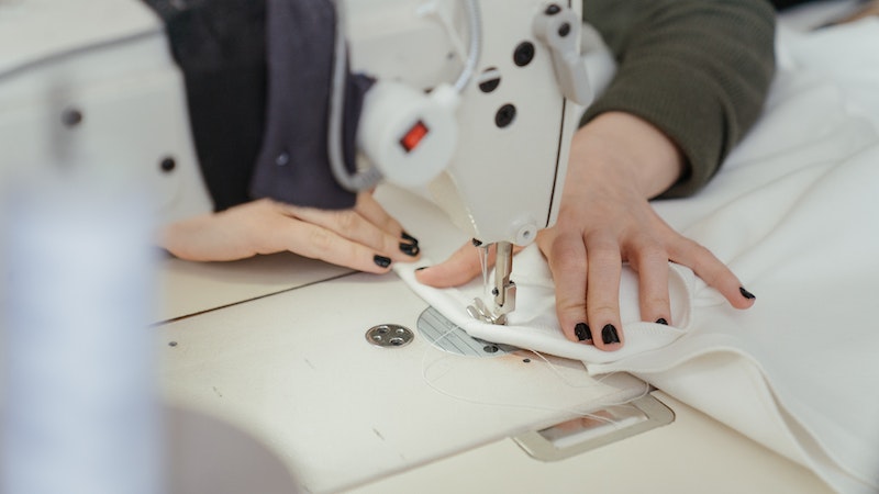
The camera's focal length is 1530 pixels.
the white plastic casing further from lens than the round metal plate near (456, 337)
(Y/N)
N.
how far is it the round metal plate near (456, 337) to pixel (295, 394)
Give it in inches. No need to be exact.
~4 inches.
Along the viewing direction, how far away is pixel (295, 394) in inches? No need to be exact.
~32 inches.
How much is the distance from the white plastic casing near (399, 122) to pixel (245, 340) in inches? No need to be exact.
~9 inches.
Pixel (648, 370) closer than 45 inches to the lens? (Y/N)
Y.
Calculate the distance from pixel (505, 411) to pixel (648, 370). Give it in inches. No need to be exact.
~3 inches.
